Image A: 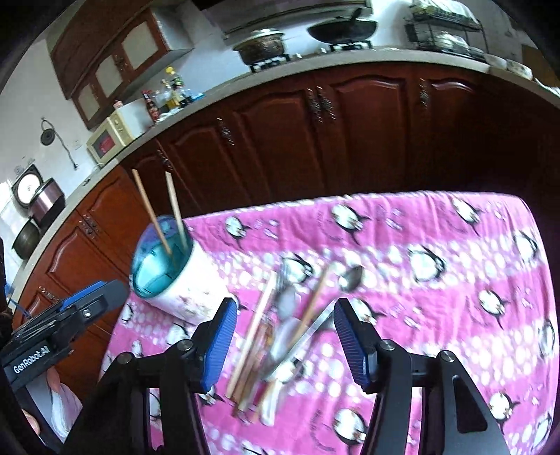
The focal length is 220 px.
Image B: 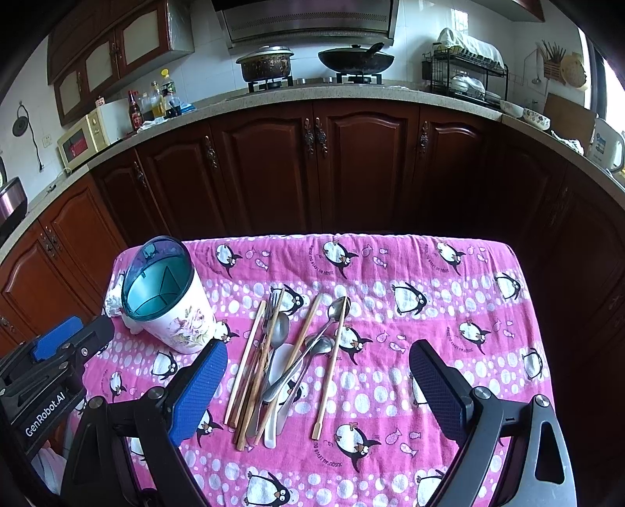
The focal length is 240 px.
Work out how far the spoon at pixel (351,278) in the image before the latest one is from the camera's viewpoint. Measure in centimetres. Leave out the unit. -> 28.5
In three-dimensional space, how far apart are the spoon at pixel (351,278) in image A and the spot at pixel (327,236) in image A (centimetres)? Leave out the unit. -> 7.1
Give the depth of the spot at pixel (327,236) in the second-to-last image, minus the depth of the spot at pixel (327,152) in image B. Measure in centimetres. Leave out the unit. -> -52.7
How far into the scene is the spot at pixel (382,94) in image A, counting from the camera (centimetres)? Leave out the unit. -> 59.6
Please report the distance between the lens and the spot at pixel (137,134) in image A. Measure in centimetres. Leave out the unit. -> 108.0
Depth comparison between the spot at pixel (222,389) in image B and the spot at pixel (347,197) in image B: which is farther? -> spot at pixel (347,197) in image B
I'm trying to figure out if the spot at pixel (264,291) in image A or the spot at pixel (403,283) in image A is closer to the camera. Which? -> spot at pixel (403,283) in image A
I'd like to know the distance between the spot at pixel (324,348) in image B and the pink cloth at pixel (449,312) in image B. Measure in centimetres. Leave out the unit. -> 20.3
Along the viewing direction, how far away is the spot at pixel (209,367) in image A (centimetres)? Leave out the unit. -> 7.0
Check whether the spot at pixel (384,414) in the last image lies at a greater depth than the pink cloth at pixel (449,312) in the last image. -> nope
